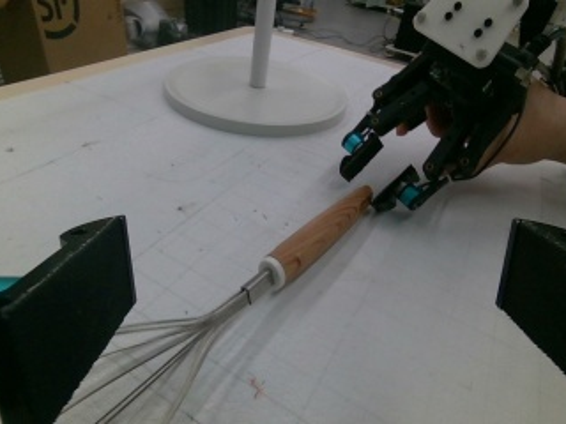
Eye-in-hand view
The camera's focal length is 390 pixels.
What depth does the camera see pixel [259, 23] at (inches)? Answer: 16.0 in
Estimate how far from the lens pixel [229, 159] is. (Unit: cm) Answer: 33.5 cm
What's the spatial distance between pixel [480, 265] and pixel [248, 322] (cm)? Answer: 17.0 cm
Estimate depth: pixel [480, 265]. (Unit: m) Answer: 0.268 m
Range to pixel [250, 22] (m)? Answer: 3.229 m
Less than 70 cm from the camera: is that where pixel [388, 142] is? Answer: Yep
